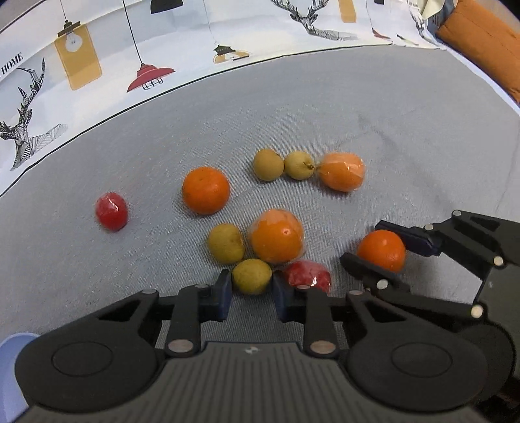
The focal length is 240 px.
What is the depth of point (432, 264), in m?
0.162
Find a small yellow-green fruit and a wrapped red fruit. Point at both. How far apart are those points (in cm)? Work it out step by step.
Small yellow-green fruit: pixel (252, 276), depth: about 13.8 cm
Wrapped red fruit: pixel (307, 275), depth: about 14.3 cm
Difference in the image plane: about 3.4 cm
Depth difference = 14.3 - 13.8 = 0.5 cm
Total distance = sqrt(difference in the image plane^2 + depth difference^2) = sqrt(3.4^2 + 0.5^2) = 3.4 cm
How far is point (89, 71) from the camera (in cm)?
27.3
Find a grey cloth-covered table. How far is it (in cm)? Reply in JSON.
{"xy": [374, 107], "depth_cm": 27.0}
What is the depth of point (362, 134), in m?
0.242
